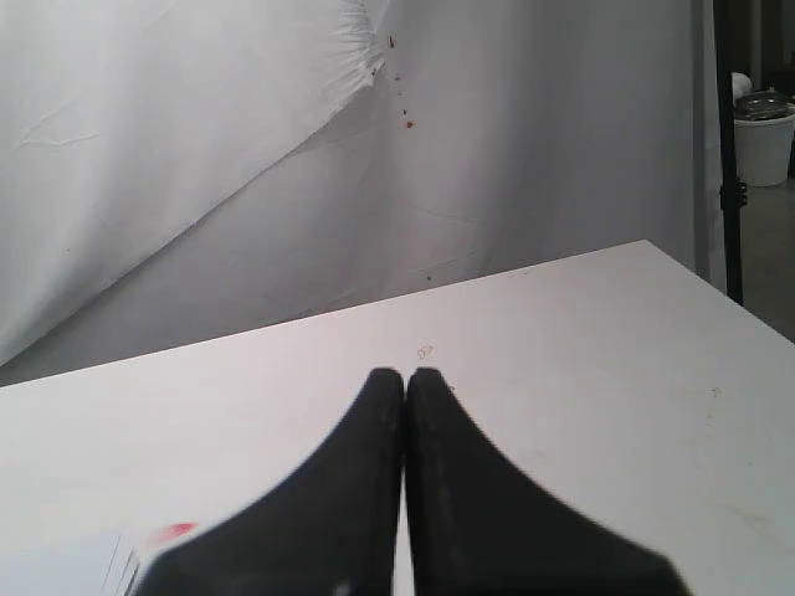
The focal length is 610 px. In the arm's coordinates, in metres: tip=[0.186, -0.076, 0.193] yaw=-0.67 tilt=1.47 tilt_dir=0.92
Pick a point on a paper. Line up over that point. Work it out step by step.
Paper: at (62, 568)
Going straight down, the gripper lands: below the picture
Offset right in the picture ≈ -0.265 m
Offset up in the picture ≈ 0.186 m
Picture right, in the arm's axes = (cos(yaw), sin(yaw)) = (cos(-0.67), sin(-0.67)) = (0.784, -0.621)
Picture up, in the arm's axes = (-sin(yaw), cos(yaw)) = (0.621, 0.784)
Move = offset right * picture right + offset up * picture up = -0.265 * (0.784, -0.621) + 0.186 * (0.621, 0.784) = (-0.092, 0.310) m
Target = tip + move = (0.186, -0.076) + (-0.092, 0.310) = (0.094, 0.234) m
Distance to move = sqrt((-0.092)^2 + 0.310^2) = 0.323 m
Lined up already (within 0.02 m)? 0.323 >= 0.02, so no
